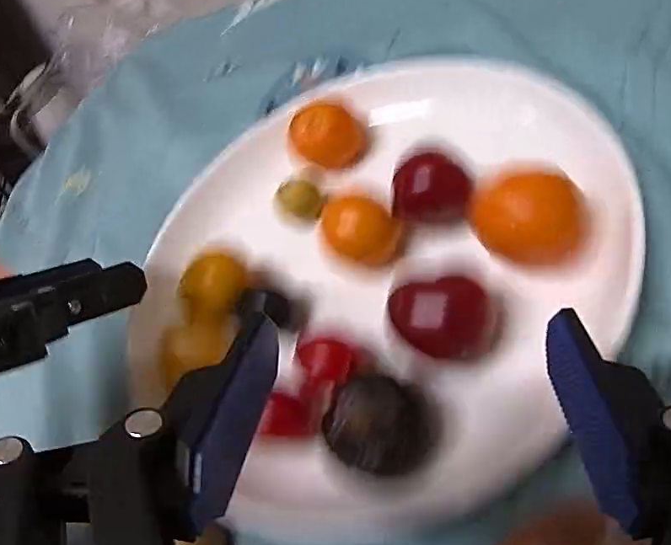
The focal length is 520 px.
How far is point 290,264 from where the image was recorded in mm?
278

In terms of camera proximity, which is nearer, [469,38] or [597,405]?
[597,405]

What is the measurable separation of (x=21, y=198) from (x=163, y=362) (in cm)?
41.5

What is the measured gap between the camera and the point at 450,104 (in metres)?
0.273

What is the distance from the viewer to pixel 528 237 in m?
0.186

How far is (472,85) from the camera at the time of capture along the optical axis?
0.262 metres

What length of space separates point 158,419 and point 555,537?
140 mm

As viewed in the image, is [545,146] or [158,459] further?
[545,146]

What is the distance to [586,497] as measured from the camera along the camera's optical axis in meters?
0.155

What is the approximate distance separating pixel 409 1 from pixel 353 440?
344 millimetres

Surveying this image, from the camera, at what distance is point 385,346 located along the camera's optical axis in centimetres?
22.5

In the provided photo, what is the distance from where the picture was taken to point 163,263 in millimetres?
293

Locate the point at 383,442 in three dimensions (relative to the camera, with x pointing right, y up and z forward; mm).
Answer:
(15, -59, 173)

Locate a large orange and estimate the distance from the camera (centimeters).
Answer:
(528, 216), 18.4 centimeters

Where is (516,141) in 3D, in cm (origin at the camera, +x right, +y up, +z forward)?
(9.0, 6.4, 24.1)

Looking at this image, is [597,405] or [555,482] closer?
[597,405]

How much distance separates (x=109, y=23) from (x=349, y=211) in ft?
3.799

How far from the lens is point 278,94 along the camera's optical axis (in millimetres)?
376
